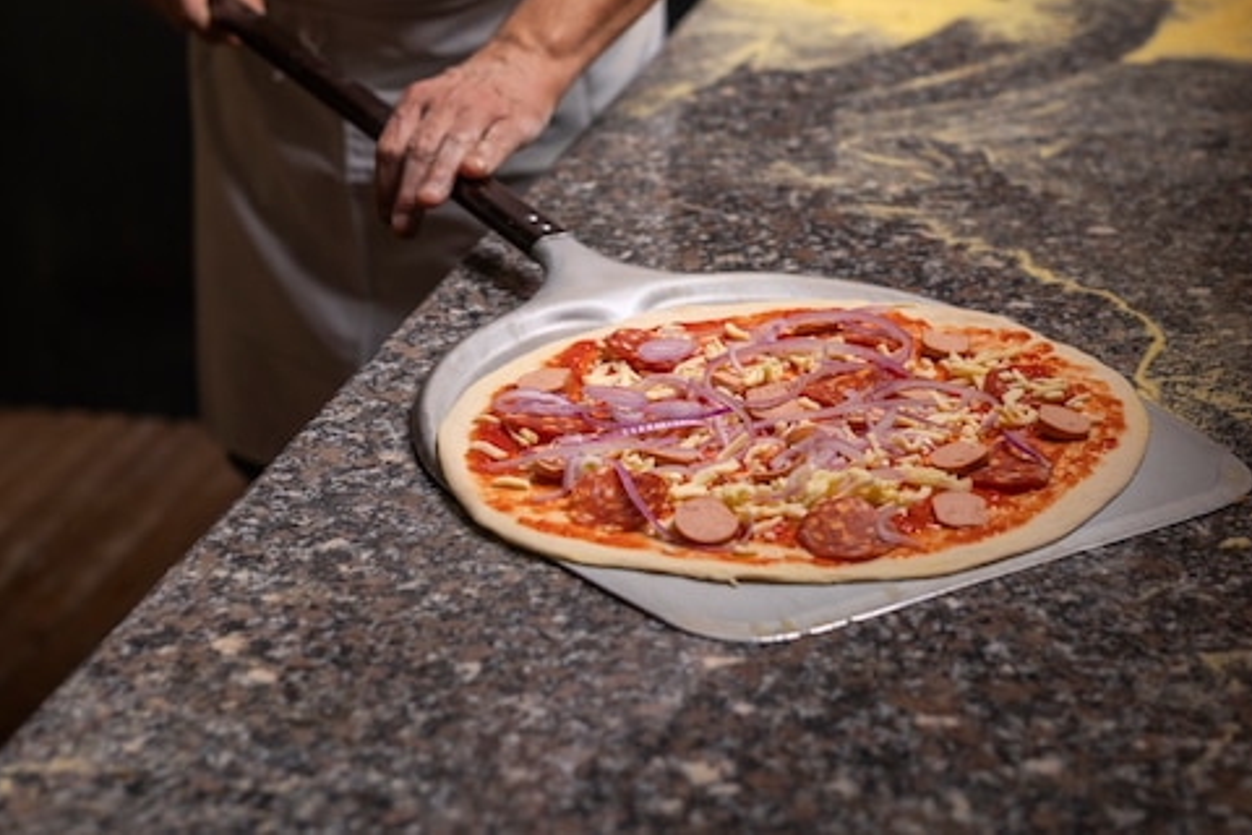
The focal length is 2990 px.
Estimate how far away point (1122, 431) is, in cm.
147.5
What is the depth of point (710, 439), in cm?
147.2
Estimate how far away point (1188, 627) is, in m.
1.34
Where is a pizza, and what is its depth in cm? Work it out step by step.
Location: (794, 444)
Edges: (439, 450), (1143, 434)
Span in the image = sqrt((1143 - 439)**2 + (450 - 434)**2) = 704 px
Actual span ~ 34.5 cm
Distance from the camera = focal length * actual span / span in the image = 2990 * 34.5 / 704 = 146.5 cm
